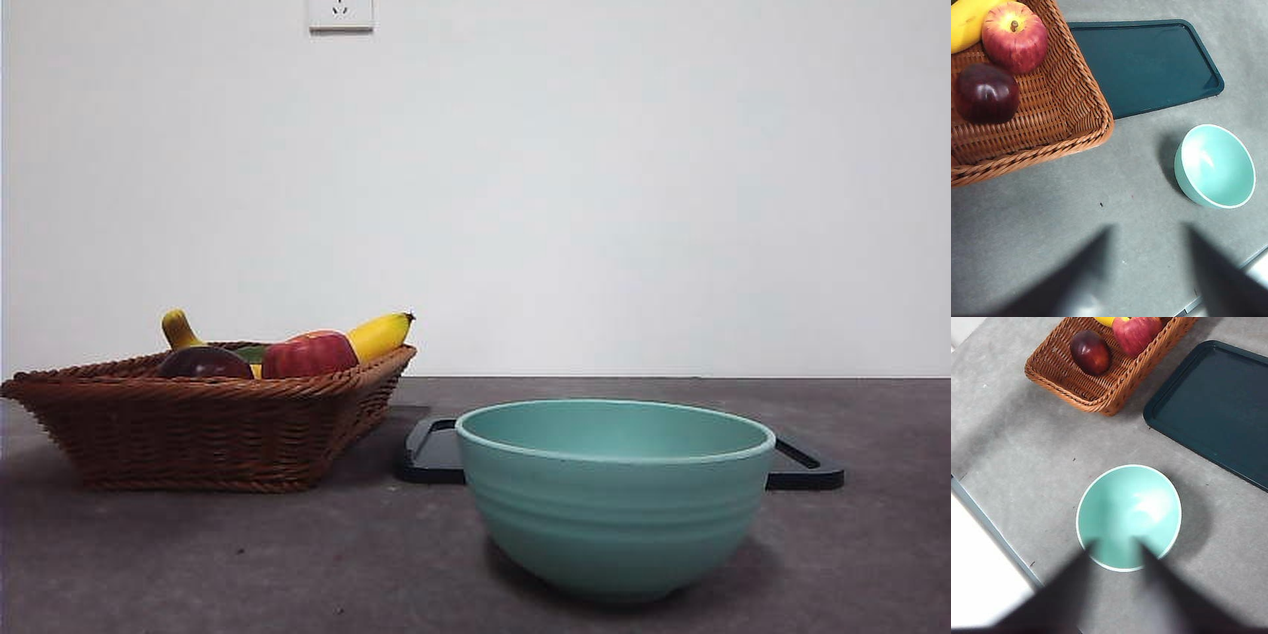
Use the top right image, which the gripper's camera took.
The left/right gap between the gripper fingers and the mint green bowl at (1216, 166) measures four inches to the right.
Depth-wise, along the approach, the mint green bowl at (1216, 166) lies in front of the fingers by thirteen inches.
